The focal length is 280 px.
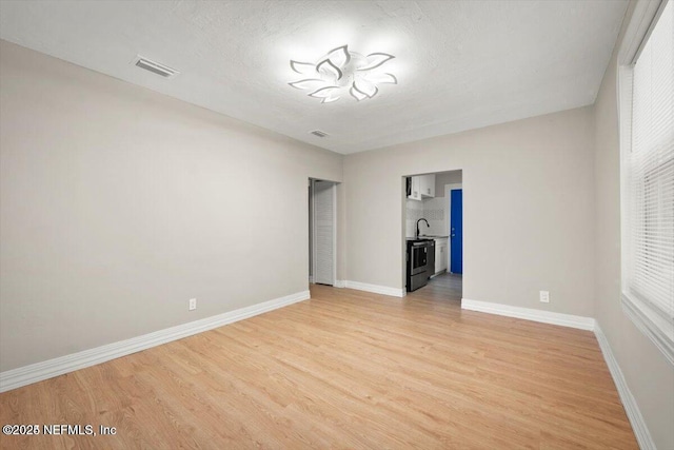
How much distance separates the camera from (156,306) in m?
2.88

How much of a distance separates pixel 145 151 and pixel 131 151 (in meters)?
0.13

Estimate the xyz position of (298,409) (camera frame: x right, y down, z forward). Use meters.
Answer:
(-0.26, 1.23, 1.84)

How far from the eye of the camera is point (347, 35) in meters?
2.01

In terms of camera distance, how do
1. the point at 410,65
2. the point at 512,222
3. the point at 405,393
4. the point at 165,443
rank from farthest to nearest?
1. the point at 512,222
2. the point at 410,65
3. the point at 405,393
4. the point at 165,443

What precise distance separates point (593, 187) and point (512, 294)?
1.58m

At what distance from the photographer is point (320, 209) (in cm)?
577

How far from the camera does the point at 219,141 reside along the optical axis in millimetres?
3445

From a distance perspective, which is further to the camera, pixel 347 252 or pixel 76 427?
pixel 347 252

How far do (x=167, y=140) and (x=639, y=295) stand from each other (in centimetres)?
407

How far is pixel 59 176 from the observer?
7.58 ft

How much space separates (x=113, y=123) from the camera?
8.52ft

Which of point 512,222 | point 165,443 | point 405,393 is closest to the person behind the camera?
point 165,443

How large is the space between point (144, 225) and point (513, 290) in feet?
14.7

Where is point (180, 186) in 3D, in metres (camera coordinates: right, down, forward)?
(-1.75, -0.44, 3.08)

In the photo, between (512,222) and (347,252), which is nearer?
(512,222)

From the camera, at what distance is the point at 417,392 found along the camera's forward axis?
2020mm

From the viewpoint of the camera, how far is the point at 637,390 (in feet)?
5.29

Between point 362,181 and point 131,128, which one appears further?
point 362,181

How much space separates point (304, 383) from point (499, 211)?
3297mm

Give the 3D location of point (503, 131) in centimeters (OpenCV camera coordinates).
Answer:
(227, -128, 375)

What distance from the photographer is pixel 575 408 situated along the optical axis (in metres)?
1.83

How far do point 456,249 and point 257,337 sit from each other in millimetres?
5391
